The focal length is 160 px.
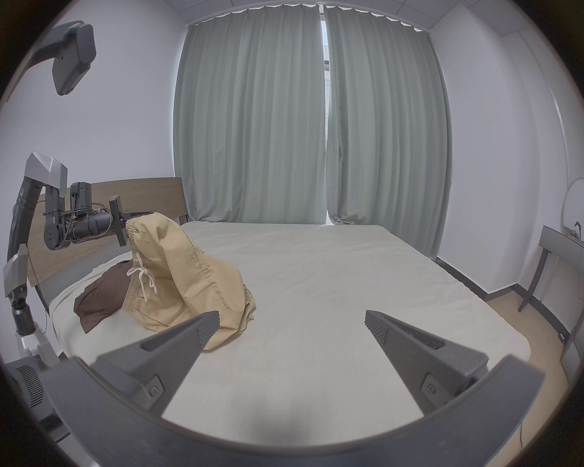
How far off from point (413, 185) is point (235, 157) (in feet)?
5.573

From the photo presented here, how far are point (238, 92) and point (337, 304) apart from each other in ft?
5.694

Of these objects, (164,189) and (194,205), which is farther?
(194,205)

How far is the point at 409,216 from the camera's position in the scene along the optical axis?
1.343 m

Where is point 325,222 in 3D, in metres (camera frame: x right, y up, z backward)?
(0.314, 0.109, -1.466)

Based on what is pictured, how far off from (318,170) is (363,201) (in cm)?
51.0

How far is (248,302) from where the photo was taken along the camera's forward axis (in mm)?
435

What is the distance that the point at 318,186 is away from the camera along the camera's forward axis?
1.353 metres

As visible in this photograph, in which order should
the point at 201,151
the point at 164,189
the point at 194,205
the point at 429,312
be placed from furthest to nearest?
the point at 194,205 → the point at 201,151 → the point at 164,189 → the point at 429,312

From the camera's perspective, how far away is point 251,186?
4.575ft

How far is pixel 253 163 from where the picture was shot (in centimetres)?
131.9

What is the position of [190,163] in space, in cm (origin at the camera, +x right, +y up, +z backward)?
(-101.2, 70.5, -133.3)

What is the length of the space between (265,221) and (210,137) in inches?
38.26

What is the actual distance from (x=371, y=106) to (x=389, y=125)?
23.1cm

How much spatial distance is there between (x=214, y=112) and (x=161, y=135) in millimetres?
563

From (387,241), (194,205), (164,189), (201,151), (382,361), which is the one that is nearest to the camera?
(382,361)

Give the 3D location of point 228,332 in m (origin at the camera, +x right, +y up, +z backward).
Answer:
(-0.156, -0.242, -0.335)

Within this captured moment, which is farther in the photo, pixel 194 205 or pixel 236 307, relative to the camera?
pixel 194 205

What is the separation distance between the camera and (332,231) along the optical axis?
122.9 centimetres

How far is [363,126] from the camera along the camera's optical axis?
1.118m

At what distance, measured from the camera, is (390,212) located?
138.6 centimetres

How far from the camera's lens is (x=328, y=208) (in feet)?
4.674
